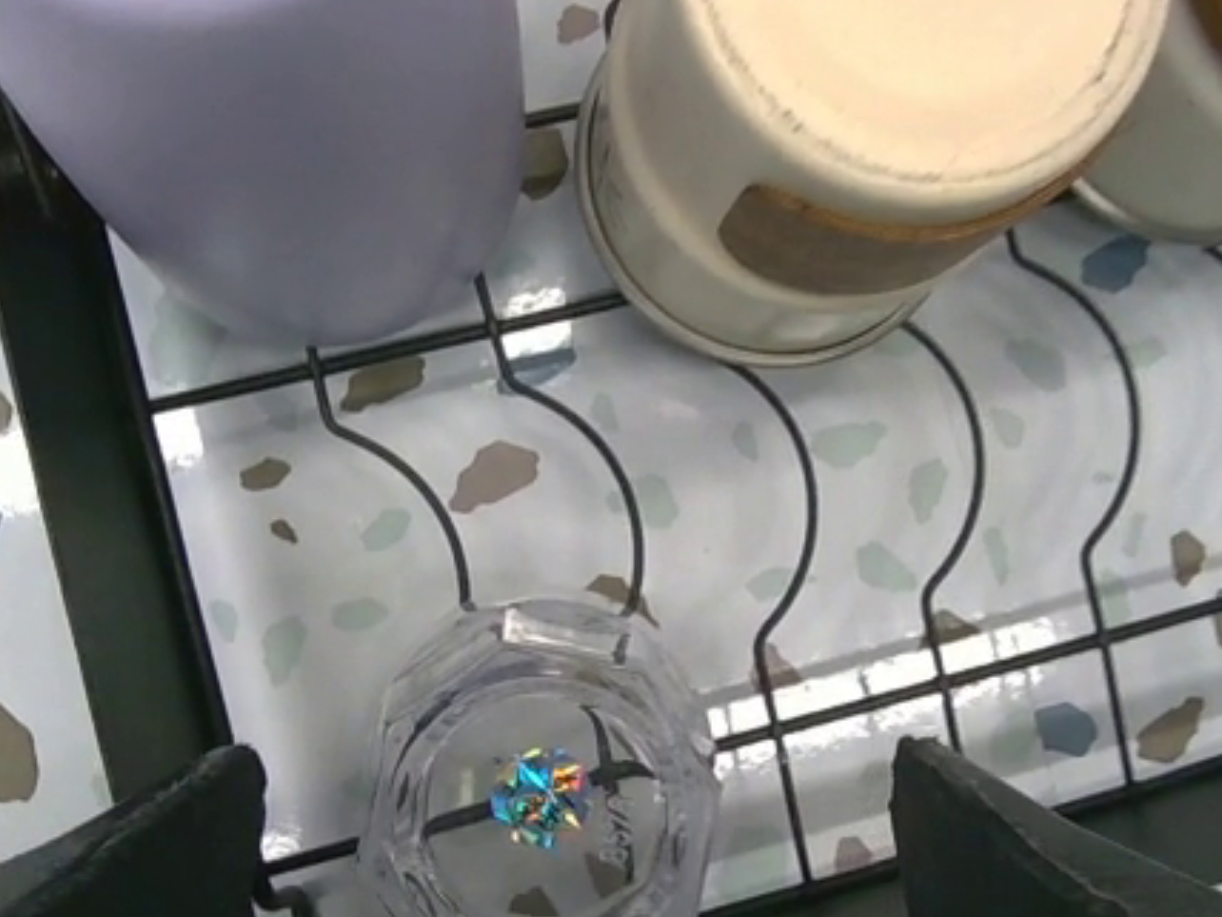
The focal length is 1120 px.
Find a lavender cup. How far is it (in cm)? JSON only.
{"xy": [252, 61], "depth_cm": 11.3}
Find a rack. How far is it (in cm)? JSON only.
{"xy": [81, 461], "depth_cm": 17.2}
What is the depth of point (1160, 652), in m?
0.254
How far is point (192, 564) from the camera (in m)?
0.228
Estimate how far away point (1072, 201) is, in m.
0.250
